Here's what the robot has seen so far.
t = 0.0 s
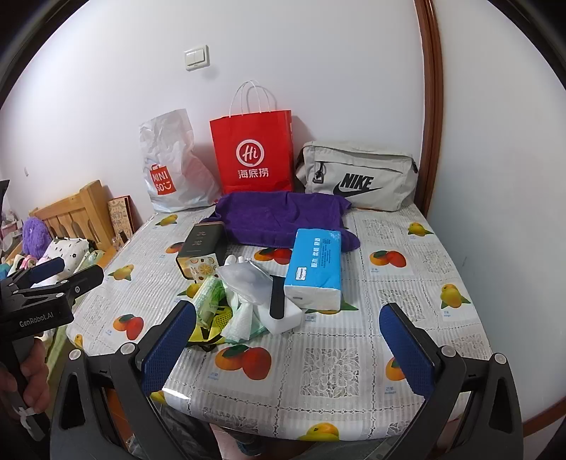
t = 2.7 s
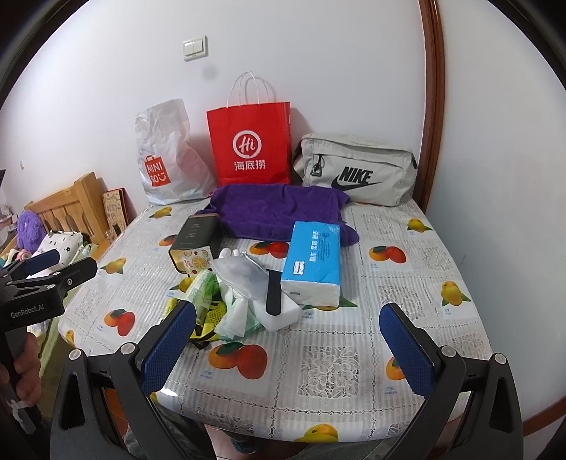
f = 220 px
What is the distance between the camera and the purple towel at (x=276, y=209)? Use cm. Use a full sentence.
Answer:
Looking through the camera, the purple towel at (x=276, y=209) is about 56.8 cm away.
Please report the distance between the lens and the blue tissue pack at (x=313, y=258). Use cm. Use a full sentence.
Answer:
From the lens, the blue tissue pack at (x=313, y=258) is about 33.9 cm away.
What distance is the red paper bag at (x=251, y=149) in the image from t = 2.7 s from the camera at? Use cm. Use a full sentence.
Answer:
The red paper bag at (x=251, y=149) in the image from t = 2.7 s lies at roughly 58.7 cm from the camera.
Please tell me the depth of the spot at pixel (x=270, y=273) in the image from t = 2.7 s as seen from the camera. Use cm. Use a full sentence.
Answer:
The spot at pixel (x=270, y=273) in the image from t = 2.7 s lies at roughly 37.6 cm from the camera.
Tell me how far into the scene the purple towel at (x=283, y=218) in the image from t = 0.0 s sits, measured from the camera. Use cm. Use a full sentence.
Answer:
The distance between the lens and the purple towel at (x=283, y=218) in the image from t = 0.0 s is 57.7 cm.
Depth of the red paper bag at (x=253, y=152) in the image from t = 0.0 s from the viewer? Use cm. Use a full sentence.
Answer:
From where the picture was taken, the red paper bag at (x=253, y=152) in the image from t = 0.0 s is about 59.9 cm away.
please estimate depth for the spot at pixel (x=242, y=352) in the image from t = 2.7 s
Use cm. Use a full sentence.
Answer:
The distance between the lens and the spot at pixel (x=242, y=352) in the image from t = 2.7 s is 27.2 cm.
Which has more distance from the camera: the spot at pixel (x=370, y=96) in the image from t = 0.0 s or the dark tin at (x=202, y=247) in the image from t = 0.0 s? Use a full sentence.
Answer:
Ranking the dark tin at (x=202, y=247) in the image from t = 0.0 s and the spot at pixel (x=370, y=96) in the image from t = 0.0 s by depth, the farther comes out as the spot at pixel (x=370, y=96) in the image from t = 0.0 s.
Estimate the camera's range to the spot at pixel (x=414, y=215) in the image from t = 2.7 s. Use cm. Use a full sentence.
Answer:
The distance between the lens and the spot at pixel (x=414, y=215) in the image from t = 2.7 s is 55.0 cm.
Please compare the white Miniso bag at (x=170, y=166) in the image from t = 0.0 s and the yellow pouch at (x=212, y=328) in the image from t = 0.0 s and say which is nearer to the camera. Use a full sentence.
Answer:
Of the white Miniso bag at (x=170, y=166) in the image from t = 0.0 s and the yellow pouch at (x=212, y=328) in the image from t = 0.0 s, the lower depth value goes to the yellow pouch.
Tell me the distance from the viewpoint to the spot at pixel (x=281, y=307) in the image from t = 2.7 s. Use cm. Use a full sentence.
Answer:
Relative to the camera, the spot at pixel (x=281, y=307) in the image from t = 2.7 s sits at a depth of 28.8 cm.
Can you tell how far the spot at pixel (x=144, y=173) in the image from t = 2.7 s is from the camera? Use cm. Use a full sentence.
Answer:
The distance between the camera and the spot at pixel (x=144, y=173) in the image from t = 2.7 s comes out to 57.0 cm.
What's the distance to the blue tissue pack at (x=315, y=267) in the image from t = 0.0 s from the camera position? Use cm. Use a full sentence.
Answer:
The blue tissue pack at (x=315, y=267) in the image from t = 0.0 s lies at roughly 34.4 cm from the camera.
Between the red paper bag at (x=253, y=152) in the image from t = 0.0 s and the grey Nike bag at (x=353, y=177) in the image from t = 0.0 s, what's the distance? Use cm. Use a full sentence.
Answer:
The distance from the red paper bag at (x=253, y=152) in the image from t = 0.0 s to the grey Nike bag at (x=353, y=177) in the image from t = 0.0 s is 29.9 cm.
